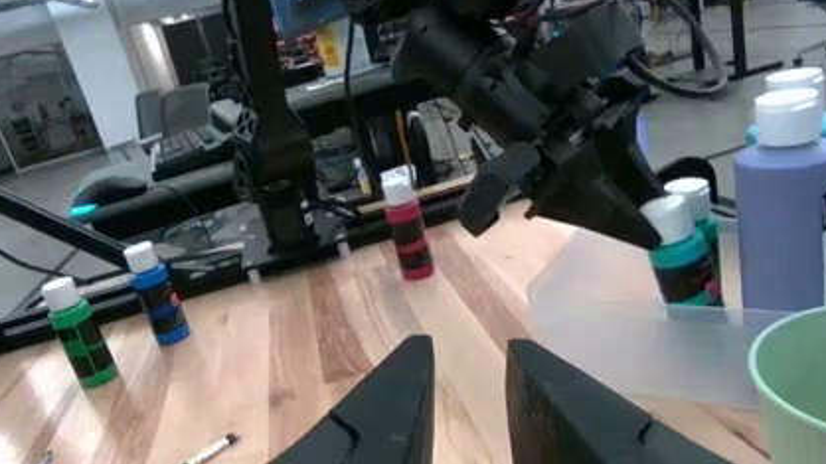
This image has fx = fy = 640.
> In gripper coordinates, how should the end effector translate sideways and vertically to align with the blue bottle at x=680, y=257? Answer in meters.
right by 0.150; down by 0.081
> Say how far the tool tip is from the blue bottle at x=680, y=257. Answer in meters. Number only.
0.316
